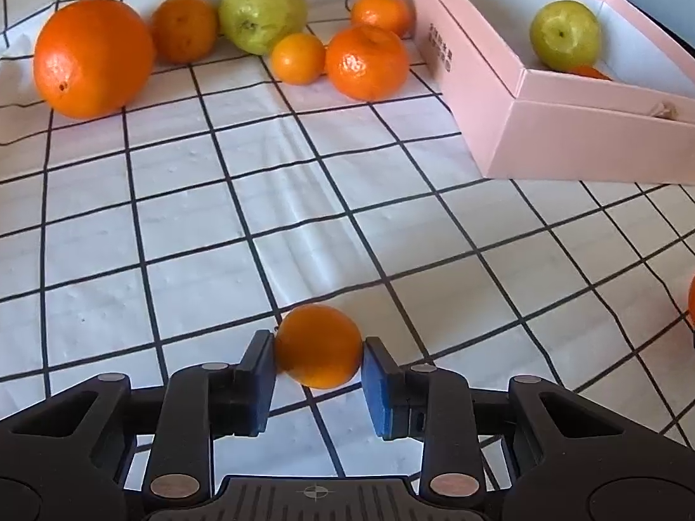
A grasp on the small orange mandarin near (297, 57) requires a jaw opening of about 3.3 centimetres.
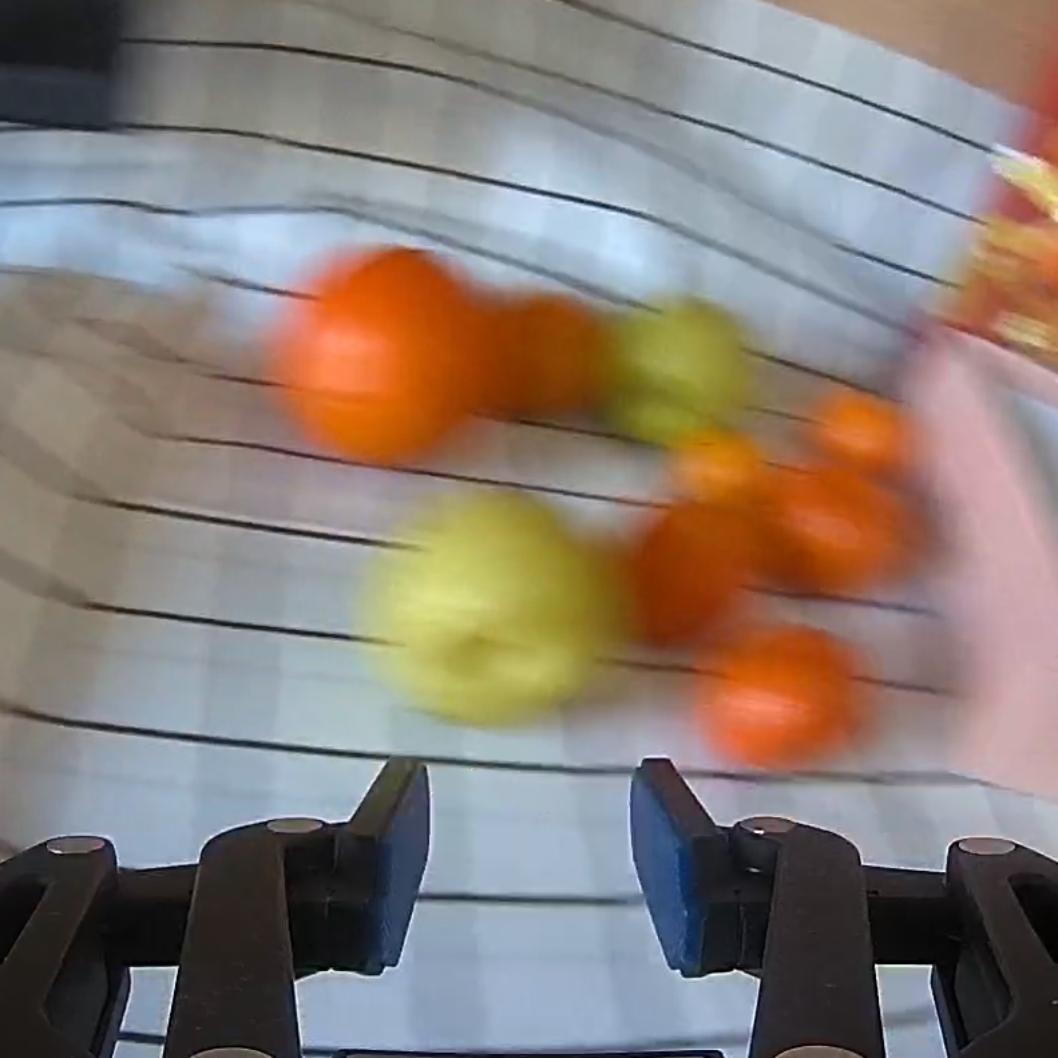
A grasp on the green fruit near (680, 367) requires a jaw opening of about 5.1 centimetres.
